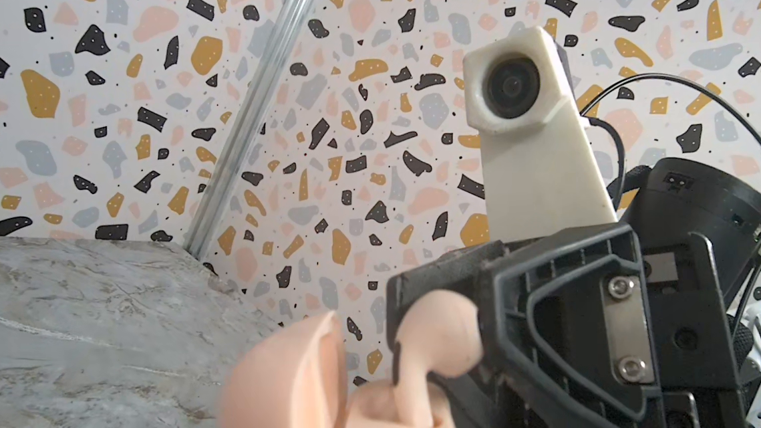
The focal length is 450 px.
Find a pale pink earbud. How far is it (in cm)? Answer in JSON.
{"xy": [437, 334], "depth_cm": 8.7}
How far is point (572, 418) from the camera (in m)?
0.104
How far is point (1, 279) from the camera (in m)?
0.521
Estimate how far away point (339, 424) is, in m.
0.077
